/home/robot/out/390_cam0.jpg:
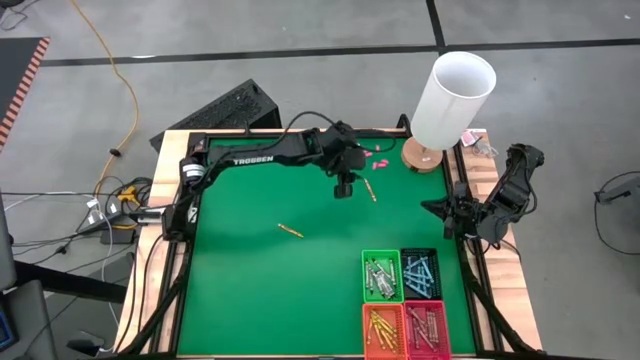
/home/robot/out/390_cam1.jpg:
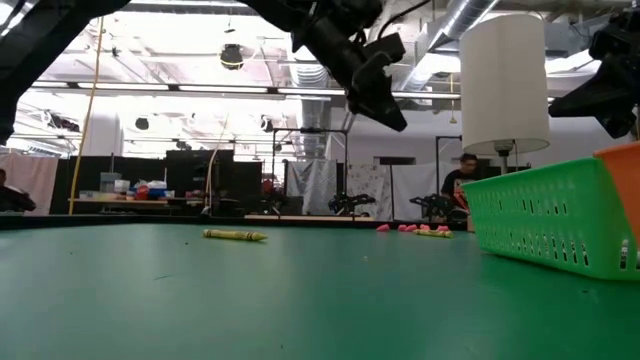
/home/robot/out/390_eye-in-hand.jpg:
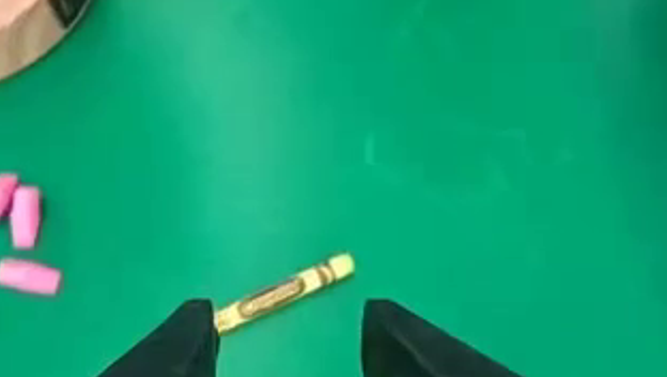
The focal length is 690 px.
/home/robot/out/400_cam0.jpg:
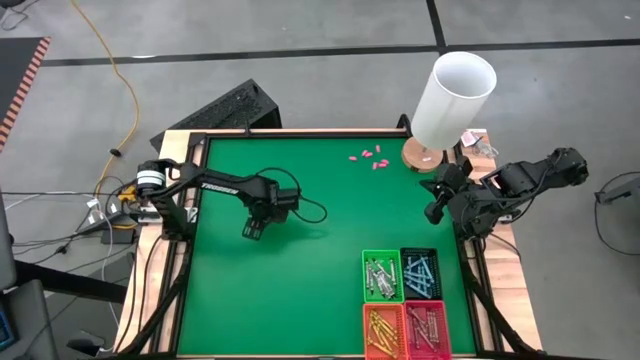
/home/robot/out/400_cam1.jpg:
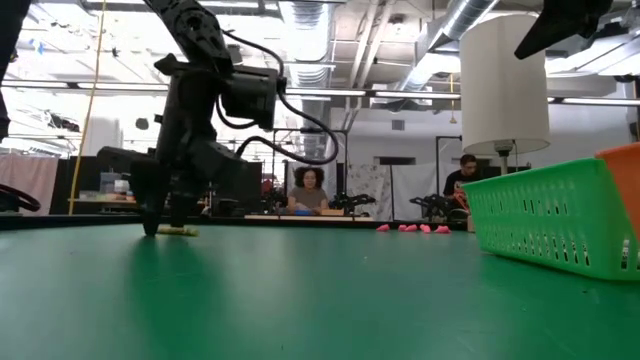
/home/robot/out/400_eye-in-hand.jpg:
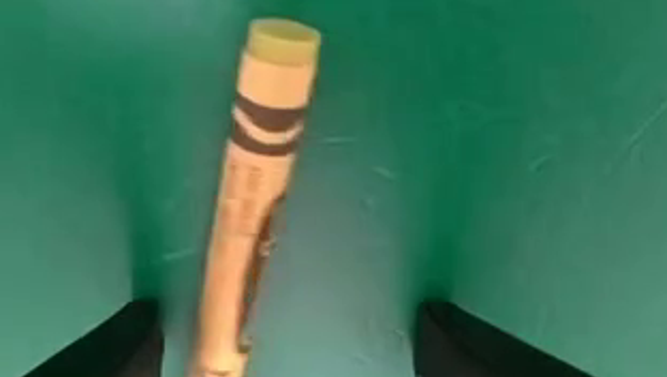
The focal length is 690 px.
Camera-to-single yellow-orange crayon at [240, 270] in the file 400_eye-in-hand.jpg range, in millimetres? 100
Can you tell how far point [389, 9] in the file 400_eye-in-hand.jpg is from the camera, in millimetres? 87
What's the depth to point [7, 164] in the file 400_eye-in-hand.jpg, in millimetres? 92
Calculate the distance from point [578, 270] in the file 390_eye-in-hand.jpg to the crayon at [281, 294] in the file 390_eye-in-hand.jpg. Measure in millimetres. 118
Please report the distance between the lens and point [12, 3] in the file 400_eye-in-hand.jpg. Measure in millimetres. 82
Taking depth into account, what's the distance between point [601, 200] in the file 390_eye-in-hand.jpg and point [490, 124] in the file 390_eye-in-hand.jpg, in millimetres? 54
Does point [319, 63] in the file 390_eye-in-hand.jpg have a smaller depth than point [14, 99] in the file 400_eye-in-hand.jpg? nope
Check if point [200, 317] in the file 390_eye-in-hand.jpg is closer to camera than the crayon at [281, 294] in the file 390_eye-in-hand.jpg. yep
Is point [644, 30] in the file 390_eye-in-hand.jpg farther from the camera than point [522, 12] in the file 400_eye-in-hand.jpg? yep
